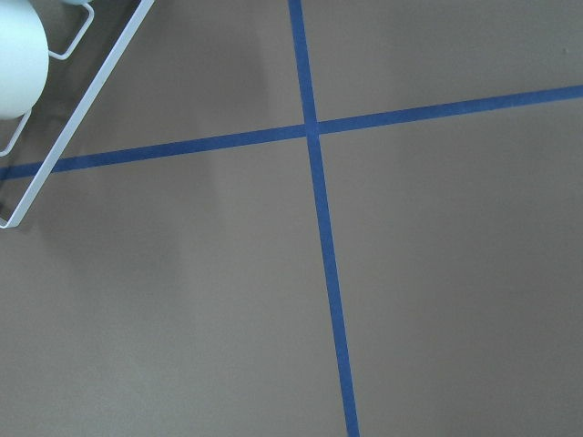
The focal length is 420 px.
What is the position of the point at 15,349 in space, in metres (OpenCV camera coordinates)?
(-0.229, 0.106, 0.349)

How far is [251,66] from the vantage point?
33.3cm

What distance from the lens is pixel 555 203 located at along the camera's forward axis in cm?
34.2

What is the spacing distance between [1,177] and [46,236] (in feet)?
0.194

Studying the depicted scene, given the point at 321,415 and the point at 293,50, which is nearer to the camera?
the point at 293,50

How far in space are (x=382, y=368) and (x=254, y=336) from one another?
0.357 ft

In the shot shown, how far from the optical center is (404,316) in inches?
13.71

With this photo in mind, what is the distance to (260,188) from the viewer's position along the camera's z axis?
0.340 meters

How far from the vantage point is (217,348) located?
0.350 metres

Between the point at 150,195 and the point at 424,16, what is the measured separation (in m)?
0.257

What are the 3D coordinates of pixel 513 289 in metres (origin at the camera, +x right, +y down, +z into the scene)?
(0.181, 0.057, 0.347)

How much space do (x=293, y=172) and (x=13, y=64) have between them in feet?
0.638

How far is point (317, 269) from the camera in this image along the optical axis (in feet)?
1.131

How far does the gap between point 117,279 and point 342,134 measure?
21.7cm

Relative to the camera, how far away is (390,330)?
1.145 feet

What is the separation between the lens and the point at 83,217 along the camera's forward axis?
0.341 m

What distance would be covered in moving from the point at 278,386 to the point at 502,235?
0.221 meters

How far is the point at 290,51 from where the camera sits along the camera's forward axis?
0.332 m

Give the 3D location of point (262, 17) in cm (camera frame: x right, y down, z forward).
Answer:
(-2.3, -15.9, 33.0)
